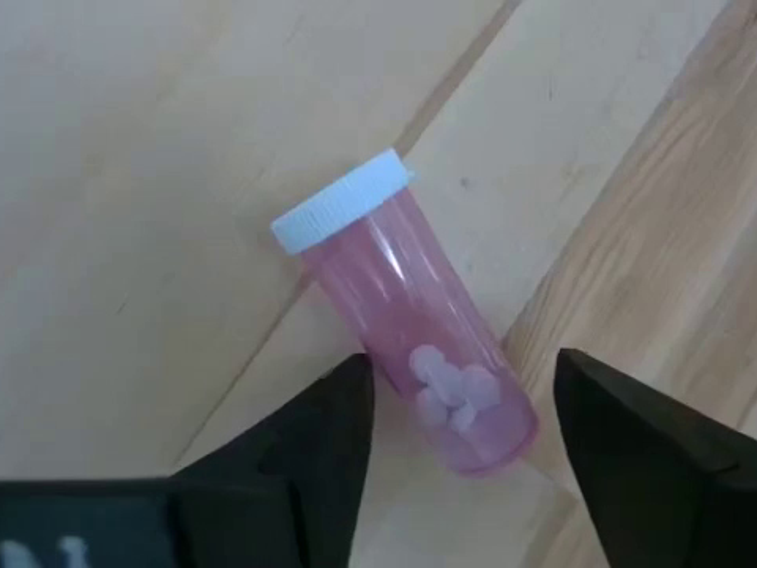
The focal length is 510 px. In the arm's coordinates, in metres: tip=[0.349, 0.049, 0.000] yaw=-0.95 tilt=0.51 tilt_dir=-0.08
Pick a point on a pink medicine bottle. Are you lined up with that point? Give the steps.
Pink medicine bottle: pixel (412, 335)
Where the gripper would land: (465, 372)
Offset right in the picture ~ -0.015 m
Offset up in the picture ~ 0.008 m
Picture right, in the arm's axes = (cos(yaw), sin(yaw)) = (cos(-0.95), sin(-0.95)) = (0.582, -0.813)
Picture up, in the arm's axes = (-sin(yaw), cos(yaw)) = (0.813, 0.582)
Move = offset right * picture right + offset up * picture up = -0.015 * (0.582, -0.813) + 0.008 * (0.813, 0.582) = (-0.002, 0.017) m
Goal = tip + move = (0.349, 0.049) + (-0.002, 0.017) = (0.347, 0.066) m
Distance to move = sqrt((-0.002)**2 + 0.017**2) = 0.017 m
Lined up (within 0.02 m)? 0.017 < 0.02, so yes
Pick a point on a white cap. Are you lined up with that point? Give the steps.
White cap: pixel (338, 201)
Where the gripper would land: (465, 372)
Offset right in the picture ~ -0.032 m
Offset up in the picture ~ 0.031 m
Picture right, in the arm's axes = (cos(yaw), sin(yaw)) = (cos(-0.95), sin(-0.95)) = (0.582, -0.813)
Picture up, in the arm's axes = (-sin(yaw), cos(yaw)) = (0.813, 0.582)
Move = offset right * picture right + offset up * picture up = -0.032 * (0.582, -0.813) + 0.031 * (0.813, 0.582) = (0.007, 0.044) m
Goal = tip + move = (0.349, 0.049) + (0.007, 0.044) = (0.356, 0.093) m
Distance to move = sqrt(0.007**2 + 0.044**2) = 0.045 m
Lined up (within 0.02 m)? 0.045 >= 0.02, so no
